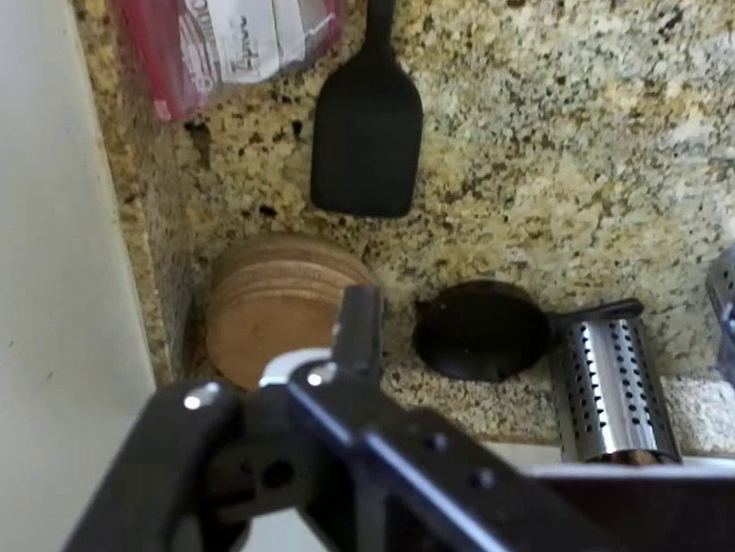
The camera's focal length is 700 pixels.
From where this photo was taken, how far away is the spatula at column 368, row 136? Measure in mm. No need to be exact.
roughly 620 millimetres
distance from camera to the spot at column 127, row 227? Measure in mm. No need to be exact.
roughly 591 millimetres
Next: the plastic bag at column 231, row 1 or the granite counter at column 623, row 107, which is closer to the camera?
the plastic bag
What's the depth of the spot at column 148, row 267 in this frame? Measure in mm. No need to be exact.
roughly 630 millimetres
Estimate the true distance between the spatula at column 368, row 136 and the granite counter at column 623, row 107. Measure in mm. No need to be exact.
roughly 226 millimetres
